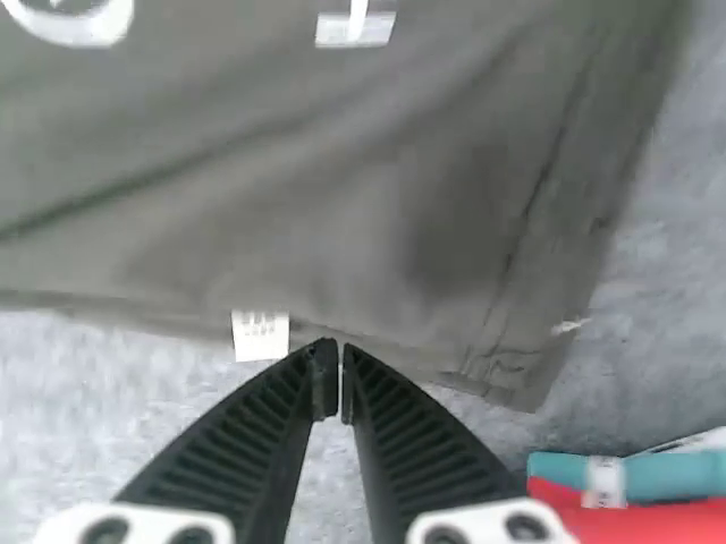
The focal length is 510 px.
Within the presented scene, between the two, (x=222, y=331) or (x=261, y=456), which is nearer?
(x=261, y=456)

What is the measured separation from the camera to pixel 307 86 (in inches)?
5.33

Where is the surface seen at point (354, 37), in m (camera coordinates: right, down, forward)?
(-0.005, -0.060, 0.130)

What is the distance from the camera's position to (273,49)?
0.132 metres

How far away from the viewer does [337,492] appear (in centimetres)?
19.5

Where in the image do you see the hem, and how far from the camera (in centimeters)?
(500, 363), 16.8 centimeters

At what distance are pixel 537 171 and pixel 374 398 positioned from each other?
78 mm

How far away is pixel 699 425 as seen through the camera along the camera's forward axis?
177 millimetres

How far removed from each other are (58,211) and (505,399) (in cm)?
15.2

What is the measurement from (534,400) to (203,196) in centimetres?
12.5

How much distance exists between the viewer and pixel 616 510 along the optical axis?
5.58 inches

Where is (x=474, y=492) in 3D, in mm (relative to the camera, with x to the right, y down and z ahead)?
(16, 36, 83)

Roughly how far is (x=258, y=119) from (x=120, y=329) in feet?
0.273

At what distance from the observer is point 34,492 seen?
199 millimetres

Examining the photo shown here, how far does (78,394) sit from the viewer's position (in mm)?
178

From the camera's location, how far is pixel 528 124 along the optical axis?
138 mm

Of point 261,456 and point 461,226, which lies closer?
point 261,456

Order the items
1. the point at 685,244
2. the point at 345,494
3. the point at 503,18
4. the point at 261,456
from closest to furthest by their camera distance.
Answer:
the point at 261,456 < the point at 503,18 < the point at 685,244 < the point at 345,494
